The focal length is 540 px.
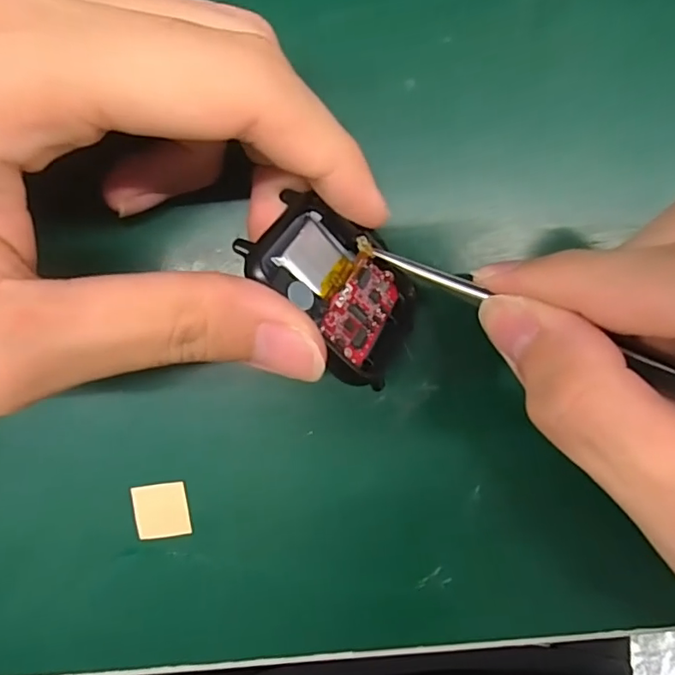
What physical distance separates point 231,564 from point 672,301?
0.427ft

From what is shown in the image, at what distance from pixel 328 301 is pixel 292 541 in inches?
2.91

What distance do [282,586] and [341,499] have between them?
3.1cm

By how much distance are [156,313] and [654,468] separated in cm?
10.0

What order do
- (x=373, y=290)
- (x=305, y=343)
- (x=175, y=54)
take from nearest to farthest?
1. (x=175, y=54)
2. (x=305, y=343)
3. (x=373, y=290)

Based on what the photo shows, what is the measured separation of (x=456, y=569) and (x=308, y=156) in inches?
4.70

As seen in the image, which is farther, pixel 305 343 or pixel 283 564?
pixel 283 564

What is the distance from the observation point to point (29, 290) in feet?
0.32

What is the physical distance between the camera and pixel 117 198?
0.13 m

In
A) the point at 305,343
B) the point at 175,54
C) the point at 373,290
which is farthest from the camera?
the point at 373,290

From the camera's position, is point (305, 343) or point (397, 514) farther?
point (397, 514)

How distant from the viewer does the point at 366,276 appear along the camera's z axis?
140mm

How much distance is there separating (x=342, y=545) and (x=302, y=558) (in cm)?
1.2

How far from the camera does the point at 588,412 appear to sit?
0.347 ft

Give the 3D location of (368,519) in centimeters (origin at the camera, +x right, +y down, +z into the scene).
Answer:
(0.9, 5.3, 15.5)

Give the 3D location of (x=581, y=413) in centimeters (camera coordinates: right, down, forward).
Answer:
(4.7, 1.5, 10.6)

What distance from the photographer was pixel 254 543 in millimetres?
156

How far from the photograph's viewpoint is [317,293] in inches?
5.10

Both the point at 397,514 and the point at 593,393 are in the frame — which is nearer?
the point at 593,393

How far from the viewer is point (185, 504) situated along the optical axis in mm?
152

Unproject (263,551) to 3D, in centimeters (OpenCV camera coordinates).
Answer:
(-2.2, 6.3, 15.6)

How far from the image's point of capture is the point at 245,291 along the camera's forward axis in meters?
0.11

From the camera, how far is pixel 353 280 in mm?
137
